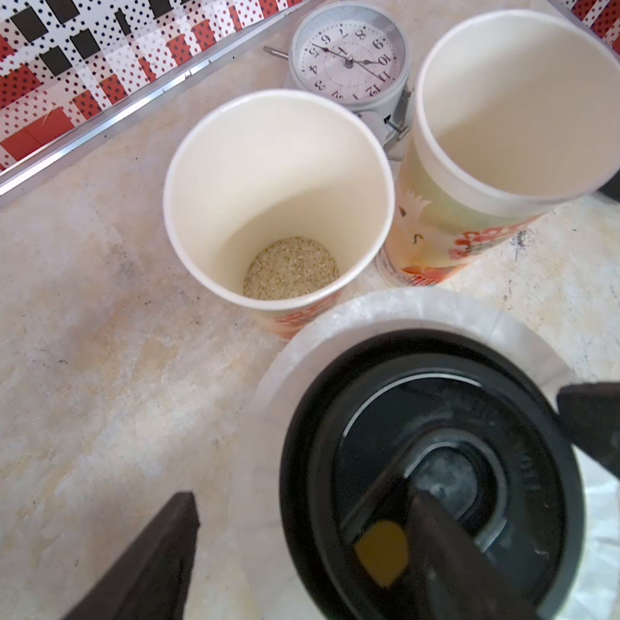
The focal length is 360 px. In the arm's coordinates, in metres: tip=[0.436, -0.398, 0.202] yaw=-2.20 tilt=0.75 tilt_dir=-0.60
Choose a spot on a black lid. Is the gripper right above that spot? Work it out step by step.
Black lid: at (434, 435)
Spot straight below the gripper: (298, 507)
Offset right in the image ≈ 0.037 m
Offset up in the image ≈ 0.017 m
Image right, in the arm's axes = (cos(yaw), sin(yaw)) = (cos(-2.20), sin(-2.20)) = (-0.589, -0.808)
Image up, in the arm's axes = (-sin(yaw), cos(yaw)) = (0.808, -0.589)
Move = offset right * image right + offset up * image up = 0.037 * (-0.589, -0.808) + 0.017 * (0.808, -0.589) = (-0.008, -0.040) m
Goal = tip + move = (0.436, -0.398) + (-0.008, -0.040) = (0.428, -0.438) m
Distance to move = sqrt((-0.008)^2 + (-0.040)^2) = 0.041 m
Lined up (within 0.02 m)? 0.041 >= 0.02, so no
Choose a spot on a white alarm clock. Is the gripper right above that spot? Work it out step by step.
White alarm clock: at (352, 54)
Spot straight below the gripper: (298, 507)
Offset right in the image ≈ 0.044 m
Offset up in the image ≈ 0.304 m
Image right, in the arm's axes = (cos(yaw), sin(yaw)) = (cos(-2.20), sin(-2.20)) = (-0.589, -0.808)
Image up, in the arm's axes = (-sin(yaw), cos(yaw)) = (0.808, -0.589)
Move = offset right * image right + offset up * image up = 0.044 * (-0.589, -0.808) + 0.304 * (0.808, -0.589) = (0.220, -0.215) m
Goal = tip + move = (0.436, -0.398) + (0.220, -0.215) = (0.656, -0.613) m
Distance to move = sqrt(0.220^2 + (-0.215)^2) = 0.308 m
Lined up (within 0.02 m)? 0.308 >= 0.02, so no
